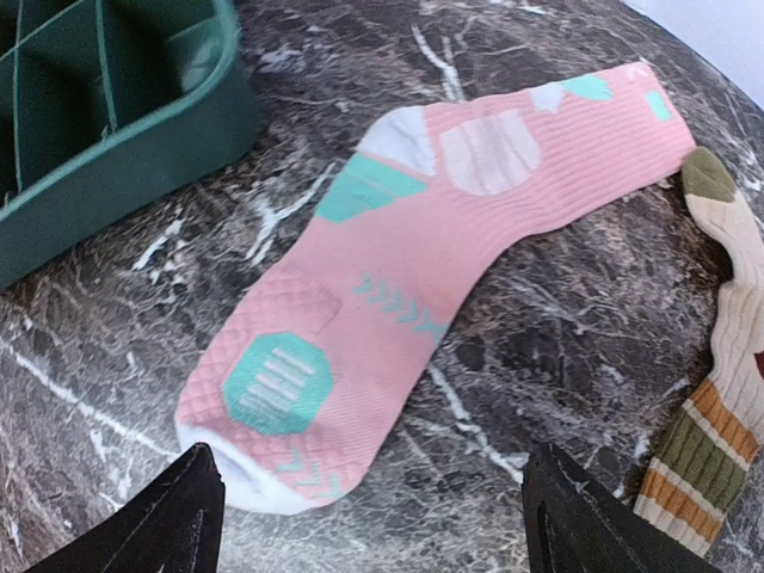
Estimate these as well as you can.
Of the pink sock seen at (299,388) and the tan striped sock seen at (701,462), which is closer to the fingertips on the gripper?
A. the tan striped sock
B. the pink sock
B
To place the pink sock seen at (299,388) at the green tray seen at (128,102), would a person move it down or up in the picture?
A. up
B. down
A
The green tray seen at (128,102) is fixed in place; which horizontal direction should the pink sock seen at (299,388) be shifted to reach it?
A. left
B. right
A
